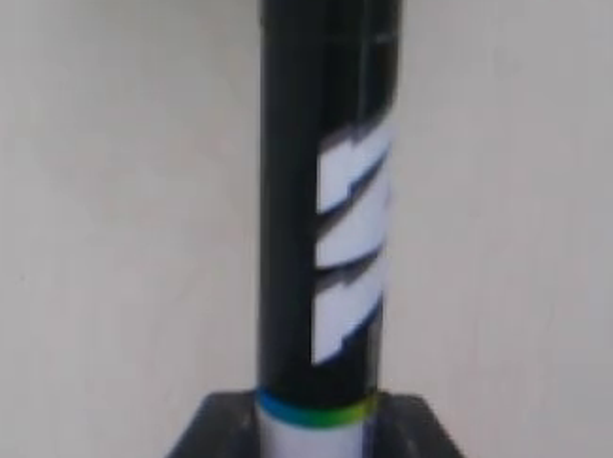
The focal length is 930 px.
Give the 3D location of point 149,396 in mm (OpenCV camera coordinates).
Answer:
(-30, 32, 179)

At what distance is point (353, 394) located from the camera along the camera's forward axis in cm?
9.9

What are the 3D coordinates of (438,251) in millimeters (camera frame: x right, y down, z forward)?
(24, 4, 169)

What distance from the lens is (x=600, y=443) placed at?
7.35 inches

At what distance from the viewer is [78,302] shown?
0.559ft

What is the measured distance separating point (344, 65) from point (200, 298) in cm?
9.2

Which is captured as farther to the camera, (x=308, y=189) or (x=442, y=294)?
(x=442, y=294)

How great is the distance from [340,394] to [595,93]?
8.6cm

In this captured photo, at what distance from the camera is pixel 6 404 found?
178mm

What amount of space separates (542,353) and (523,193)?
0.033 meters

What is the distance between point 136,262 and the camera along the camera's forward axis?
0.550 feet

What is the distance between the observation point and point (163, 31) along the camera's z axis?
0.499ft

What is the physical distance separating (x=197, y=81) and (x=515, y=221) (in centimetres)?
6.2

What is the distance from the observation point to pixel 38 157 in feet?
0.524

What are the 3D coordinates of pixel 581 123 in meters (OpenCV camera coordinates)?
(0.048, -0.018, 0.161)

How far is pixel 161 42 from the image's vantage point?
0.153 m

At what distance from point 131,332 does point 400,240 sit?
2.08 inches

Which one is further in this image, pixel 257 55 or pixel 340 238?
pixel 257 55

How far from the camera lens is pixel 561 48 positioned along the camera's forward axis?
6.13 inches

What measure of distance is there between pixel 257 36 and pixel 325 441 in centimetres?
7.6

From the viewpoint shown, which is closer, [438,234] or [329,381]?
[329,381]
